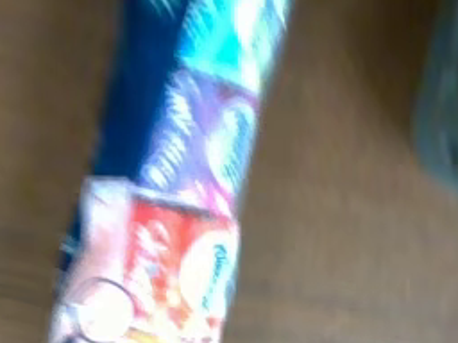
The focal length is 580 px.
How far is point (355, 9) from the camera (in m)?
0.308
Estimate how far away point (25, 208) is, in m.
0.289
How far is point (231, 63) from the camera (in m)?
0.241
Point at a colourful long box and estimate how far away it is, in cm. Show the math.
Location: (151, 247)
Edges: (91, 169), (238, 199)
Size in pixels = sqrt((238 - 91)**2 + (199 - 169)**2) = 150 px
True size ~ 6.3 cm
Depth = focal length * true size / size in pixels = 580 * 6.3 / 150 = 24.4 cm
